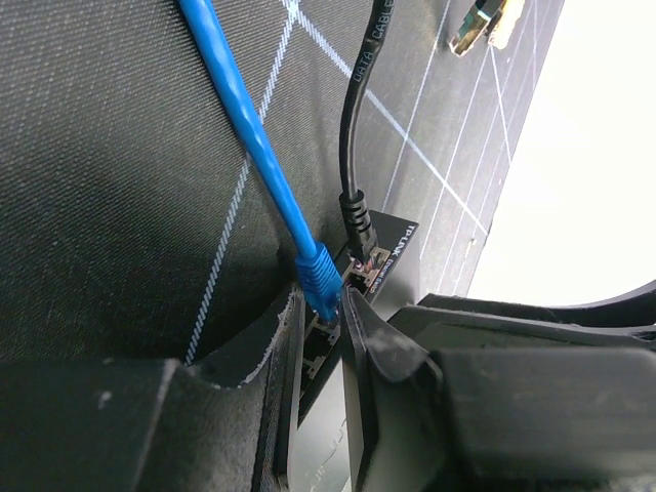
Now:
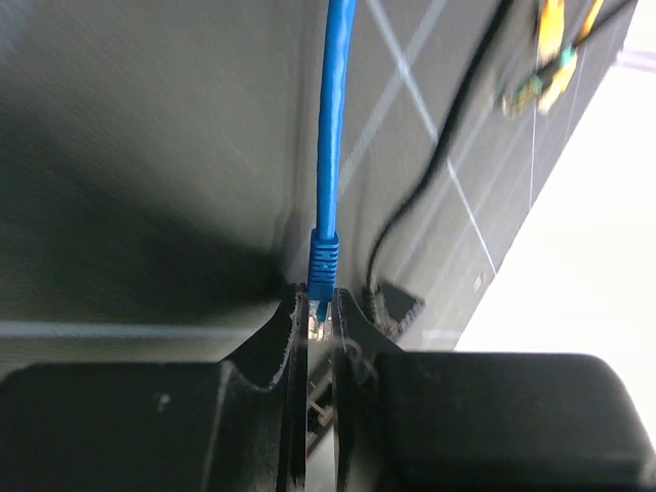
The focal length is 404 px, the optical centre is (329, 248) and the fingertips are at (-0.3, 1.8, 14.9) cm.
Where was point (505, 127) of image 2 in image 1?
[460, 73]
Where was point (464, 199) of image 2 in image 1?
[430, 164]
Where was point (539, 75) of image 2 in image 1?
[482, 8]
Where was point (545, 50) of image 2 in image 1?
out of view
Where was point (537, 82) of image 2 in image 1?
[484, 17]
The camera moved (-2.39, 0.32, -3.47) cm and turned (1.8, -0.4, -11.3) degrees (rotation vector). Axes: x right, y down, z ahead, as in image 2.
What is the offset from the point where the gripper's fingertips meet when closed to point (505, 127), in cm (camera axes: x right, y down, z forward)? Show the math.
Match in image 1: (460, 73)
Lens distortion: small, but the parallax is too slight for a reliable depth
Depth by eye ≈ 28.4 cm
Right of the camera ≈ 12.6 cm
Down from the camera ≈ -8.6 cm
Offset = (right, down, depth) - fingertips = (12.6, -8.6, 28.4) - (-0.3, 1.8, 14.9) = (12.9, -10.4, 13.5) cm
Between the fingers? no
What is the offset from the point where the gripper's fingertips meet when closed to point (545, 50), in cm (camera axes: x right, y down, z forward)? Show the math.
Match in image 1: out of view, so can't triangulate
Depth by eye ≈ 25.0 cm
Right of the camera ≈ 13.6 cm
Down from the camera ≈ -12.4 cm
Offset = (right, down, depth) - fingertips = (13.6, -12.4, 25.0) - (-0.3, 1.8, 14.9) = (13.9, -14.2, 10.1) cm
Between the fingers? no
